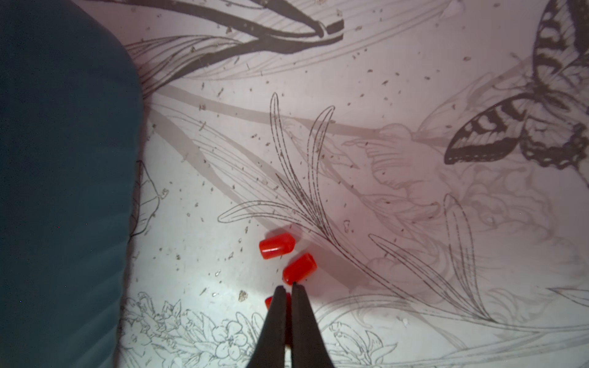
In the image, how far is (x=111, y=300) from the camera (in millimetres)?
111

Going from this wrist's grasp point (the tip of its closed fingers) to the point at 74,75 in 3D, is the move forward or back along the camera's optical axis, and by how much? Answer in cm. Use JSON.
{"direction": "back", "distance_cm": 2.3}

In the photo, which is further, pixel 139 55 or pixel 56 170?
pixel 139 55

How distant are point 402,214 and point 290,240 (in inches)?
2.32

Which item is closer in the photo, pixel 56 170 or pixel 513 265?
pixel 56 170

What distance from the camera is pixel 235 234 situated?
0.381ft

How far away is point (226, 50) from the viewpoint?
4.39 inches

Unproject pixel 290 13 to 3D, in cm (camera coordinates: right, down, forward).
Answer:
(0.1, -8.0, 10.7)

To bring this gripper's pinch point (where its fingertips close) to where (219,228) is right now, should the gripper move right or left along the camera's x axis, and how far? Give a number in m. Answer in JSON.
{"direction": "left", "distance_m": 0.040}

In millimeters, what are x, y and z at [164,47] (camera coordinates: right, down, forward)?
(-70, -69, 115)

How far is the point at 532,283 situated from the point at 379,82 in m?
0.118

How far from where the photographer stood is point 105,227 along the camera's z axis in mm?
98

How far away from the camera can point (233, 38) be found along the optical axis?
4.36 inches

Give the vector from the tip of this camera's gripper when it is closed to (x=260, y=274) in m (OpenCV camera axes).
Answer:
(-0.017, -0.002, 0.020)

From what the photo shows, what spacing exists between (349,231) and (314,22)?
0.335ft

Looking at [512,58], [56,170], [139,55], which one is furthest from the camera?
[139,55]

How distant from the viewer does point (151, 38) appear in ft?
0.381

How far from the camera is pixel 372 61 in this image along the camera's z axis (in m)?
0.104

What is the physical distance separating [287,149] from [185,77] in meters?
0.068

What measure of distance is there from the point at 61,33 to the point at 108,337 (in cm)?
13.6

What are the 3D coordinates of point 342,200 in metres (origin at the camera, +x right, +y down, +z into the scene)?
(0.028, 0.010, 0.109)

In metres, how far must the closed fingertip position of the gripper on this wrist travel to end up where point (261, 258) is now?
0.027

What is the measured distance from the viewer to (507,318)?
10.2cm

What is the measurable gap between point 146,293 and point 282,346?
0.105m

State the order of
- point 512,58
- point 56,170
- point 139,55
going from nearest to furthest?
1. point 56,170
2. point 512,58
3. point 139,55

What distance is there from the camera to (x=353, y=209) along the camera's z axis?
10.8cm
